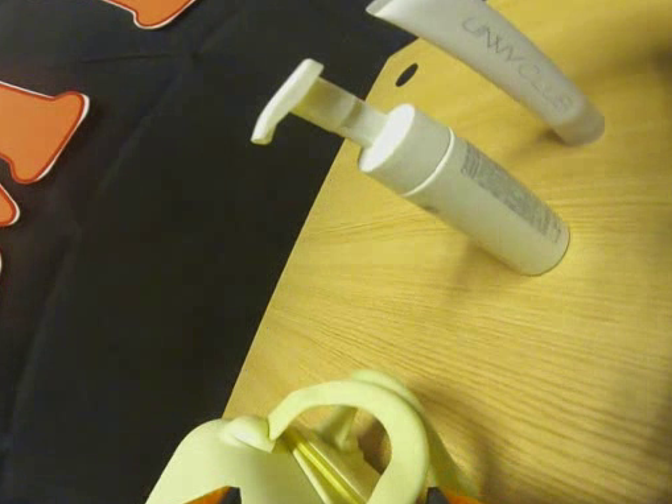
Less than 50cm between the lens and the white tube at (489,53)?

Yes

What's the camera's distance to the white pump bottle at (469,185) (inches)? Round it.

Approximately 8in

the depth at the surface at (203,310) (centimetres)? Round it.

Approximately 68cm

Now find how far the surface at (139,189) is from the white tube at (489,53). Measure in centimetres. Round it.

Approximately 59cm

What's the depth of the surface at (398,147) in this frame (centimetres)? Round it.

Approximately 18cm

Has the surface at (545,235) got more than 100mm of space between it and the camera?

Yes

